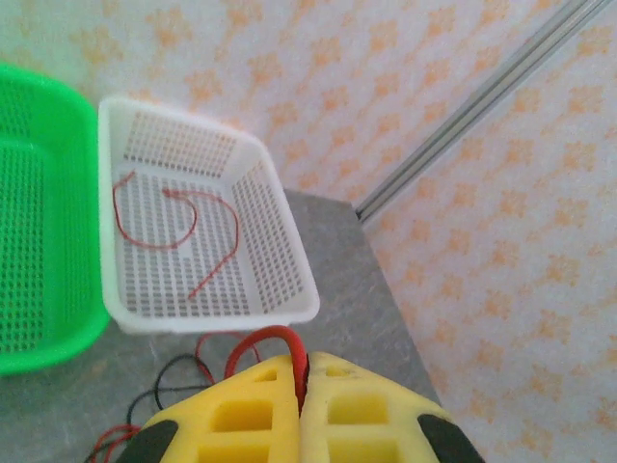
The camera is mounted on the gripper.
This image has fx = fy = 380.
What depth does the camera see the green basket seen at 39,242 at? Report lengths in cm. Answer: 44.4
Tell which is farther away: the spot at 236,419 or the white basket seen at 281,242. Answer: white basket seen at 281,242
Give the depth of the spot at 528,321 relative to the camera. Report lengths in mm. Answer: 646
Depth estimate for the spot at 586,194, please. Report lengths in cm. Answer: 60.0
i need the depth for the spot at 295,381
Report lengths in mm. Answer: 75
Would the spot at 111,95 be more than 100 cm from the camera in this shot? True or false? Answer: false
